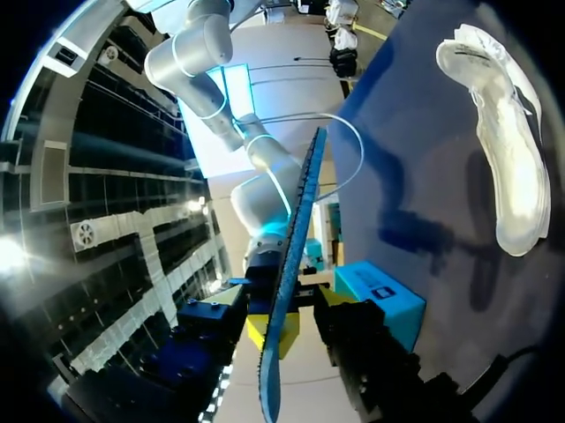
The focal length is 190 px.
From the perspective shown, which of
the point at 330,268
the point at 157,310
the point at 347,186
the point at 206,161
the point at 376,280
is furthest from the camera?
the point at 157,310

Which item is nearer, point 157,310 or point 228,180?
point 228,180

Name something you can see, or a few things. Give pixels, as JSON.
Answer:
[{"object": "insole", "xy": [295, 255]}]

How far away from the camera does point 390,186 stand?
45.2 cm

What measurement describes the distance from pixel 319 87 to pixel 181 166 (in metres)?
4.942

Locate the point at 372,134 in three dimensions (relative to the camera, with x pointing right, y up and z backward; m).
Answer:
(0.283, 0.254, -0.492)

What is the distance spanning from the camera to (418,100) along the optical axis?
0.248m

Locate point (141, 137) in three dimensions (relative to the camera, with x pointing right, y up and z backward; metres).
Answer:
(-3.662, 2.079, -3.571)

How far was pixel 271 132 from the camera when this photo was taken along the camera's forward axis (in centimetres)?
200.0

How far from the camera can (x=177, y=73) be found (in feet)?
0.815

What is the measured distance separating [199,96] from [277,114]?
1.860 m

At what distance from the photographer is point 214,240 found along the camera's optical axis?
6.508 m

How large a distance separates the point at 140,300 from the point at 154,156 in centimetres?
374.3

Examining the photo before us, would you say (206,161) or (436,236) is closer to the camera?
(436,236)

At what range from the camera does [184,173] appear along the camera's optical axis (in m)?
5.329

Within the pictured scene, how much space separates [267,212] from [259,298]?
19.3cm

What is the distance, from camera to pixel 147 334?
9.506 ft

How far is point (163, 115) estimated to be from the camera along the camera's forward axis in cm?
428.3
